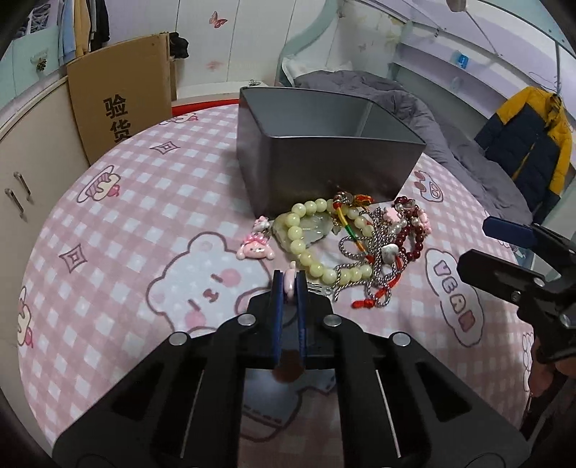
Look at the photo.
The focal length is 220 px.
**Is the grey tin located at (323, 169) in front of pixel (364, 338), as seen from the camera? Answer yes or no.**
no

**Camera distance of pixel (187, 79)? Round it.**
That's 120 centimetres.

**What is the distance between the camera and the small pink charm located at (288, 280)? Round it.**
That's 12 centimetres.

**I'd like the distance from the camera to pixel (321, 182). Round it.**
Pixel (321, 182) sits about 15 centimetres away.

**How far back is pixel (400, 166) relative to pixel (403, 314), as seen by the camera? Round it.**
4 centimetres.

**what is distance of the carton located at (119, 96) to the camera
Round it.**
It's roughly 58 centimetres from the lens.

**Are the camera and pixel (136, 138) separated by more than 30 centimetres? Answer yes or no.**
no

